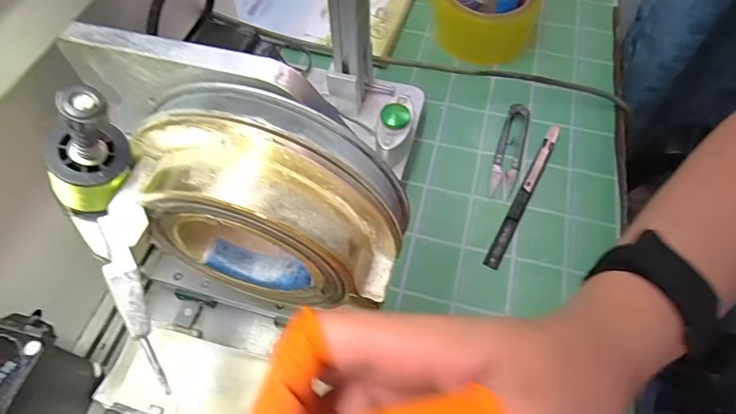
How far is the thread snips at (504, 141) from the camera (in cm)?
40.5
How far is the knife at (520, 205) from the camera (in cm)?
38.5
